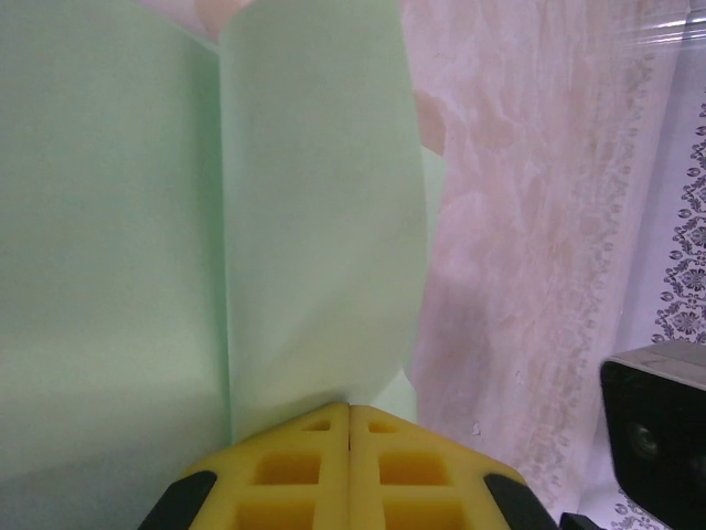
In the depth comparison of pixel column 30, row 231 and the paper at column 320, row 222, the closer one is pixel column 30, row 231.
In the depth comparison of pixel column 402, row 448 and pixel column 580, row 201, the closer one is pixel column 402, row 448.
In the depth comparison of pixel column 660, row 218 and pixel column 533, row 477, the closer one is pixel column 533, row 477.
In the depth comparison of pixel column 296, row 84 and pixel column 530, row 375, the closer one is pixel column 296, row 84.
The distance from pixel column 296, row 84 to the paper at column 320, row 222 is 0.02 m.
